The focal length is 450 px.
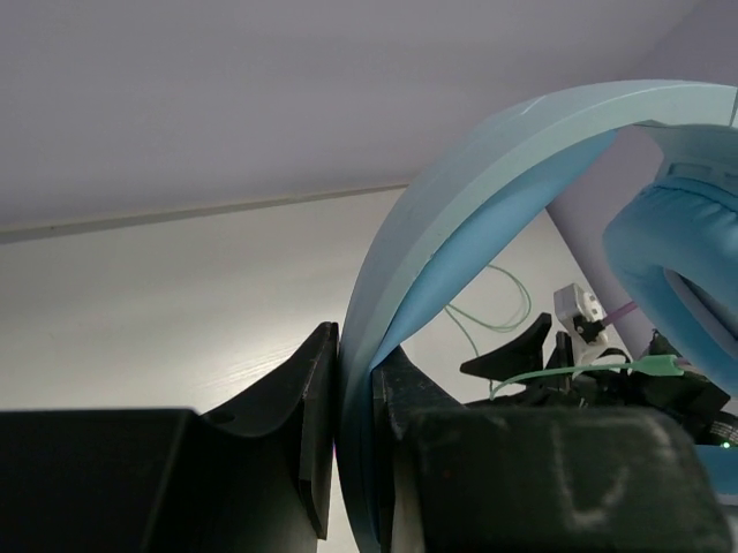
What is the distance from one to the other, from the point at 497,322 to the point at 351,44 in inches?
19.79

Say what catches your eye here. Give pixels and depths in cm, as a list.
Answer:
- ear cup (675, 277): 16.0 cm

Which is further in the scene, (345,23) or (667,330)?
(345,23)

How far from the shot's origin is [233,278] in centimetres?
64.3

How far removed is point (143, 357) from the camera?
1.813 feet

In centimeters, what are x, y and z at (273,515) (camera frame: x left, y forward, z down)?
(1.3, 6.1, 3.1)

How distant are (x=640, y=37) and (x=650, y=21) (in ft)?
0.101

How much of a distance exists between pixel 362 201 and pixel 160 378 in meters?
0.433

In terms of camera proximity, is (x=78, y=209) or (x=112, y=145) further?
(x=78, y=209)

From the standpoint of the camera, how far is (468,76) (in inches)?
25.13

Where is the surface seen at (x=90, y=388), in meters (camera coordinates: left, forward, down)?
(0.326, 0.517, 0.122)

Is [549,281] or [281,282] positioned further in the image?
[549,281]

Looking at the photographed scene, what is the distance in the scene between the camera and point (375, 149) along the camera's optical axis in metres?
0.719

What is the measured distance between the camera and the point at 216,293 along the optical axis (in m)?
0.624

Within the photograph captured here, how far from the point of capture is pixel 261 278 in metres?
0.659

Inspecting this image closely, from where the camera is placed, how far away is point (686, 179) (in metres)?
0.143

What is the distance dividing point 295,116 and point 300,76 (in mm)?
67

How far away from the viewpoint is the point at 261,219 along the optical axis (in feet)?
2.308
